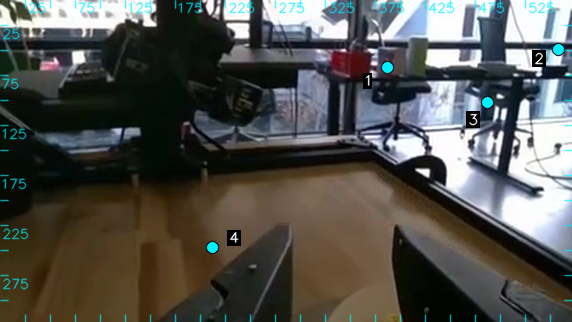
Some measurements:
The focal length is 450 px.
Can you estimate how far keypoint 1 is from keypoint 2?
around 2.62 m
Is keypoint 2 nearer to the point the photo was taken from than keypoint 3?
no
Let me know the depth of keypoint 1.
around 2.68 m
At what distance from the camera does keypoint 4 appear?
around 0.53 m
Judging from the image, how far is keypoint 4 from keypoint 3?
around 3.58 m
